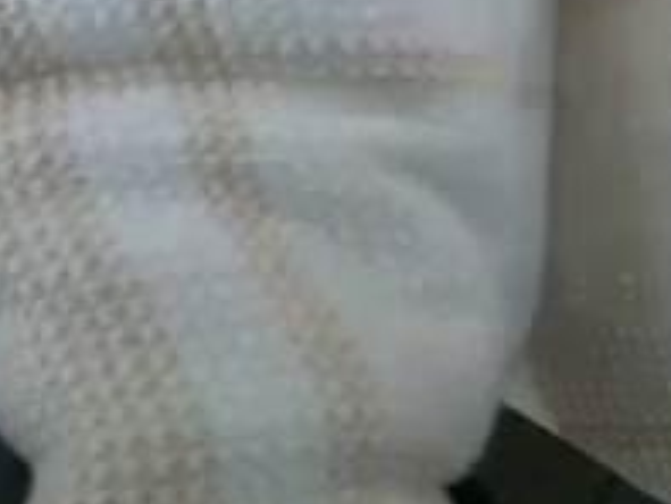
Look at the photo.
The camera sees pixel 345,45 at a depth of 77 millimeters.
Weighing pixel 349,56 against pixel 625,369 for camera distance, the nearer is pixel 349,56.
Pixel 209,229 sits 73 millimeters from the camera.
Pixel 86,372 sits 69 millimeters from the camera.
Measured from the camera, pixel 304,369 is 72 millimeters away.
Seen from the camera, pixel 56,18 lies at a depth of 71 millimeters.
